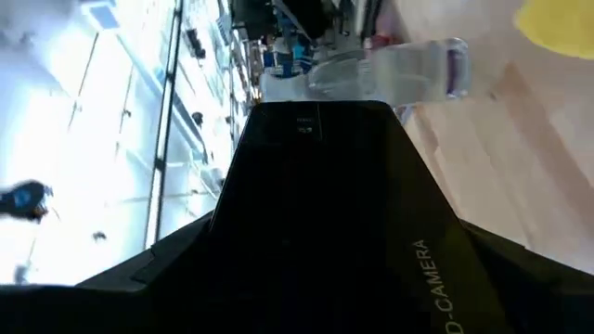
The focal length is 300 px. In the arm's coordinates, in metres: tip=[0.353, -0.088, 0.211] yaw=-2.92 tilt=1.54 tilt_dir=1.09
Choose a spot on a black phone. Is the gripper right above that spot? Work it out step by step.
Black phone: at (325, 223)
Where the gripper would land: right of the image
Offset right in the image ~ 0.005 m (as if seen from straight overhead; perspective puts the point's pixel left of the landing spot)
Offset up in the image ~ 0.026 m
Image right, in the arm's axes = (cos(yaw), sin(yaw)) = (cos(-2.92), sin(-2.92)) = (-0.976, -0.220)
Image up, in the arm's axes = (-sin(yaw), cos(yaw)) = (0.220, -0.976)
Move = offset right * image right + offset up * image up = 0.005 * (-0.976, -0.220) + 0.026 * (0.220, -0.976) = (0.001, -0.026) m
New position = tip + move = (0.353, -0.088) + (0.001, -0.026) = (0.354, -0.114) m
Distance to move = sqrt(0.001**2 + (-0.026)**2) = 0.026 m
Lined up (within 0.02 m)? 0.026 >= 0.02, so no
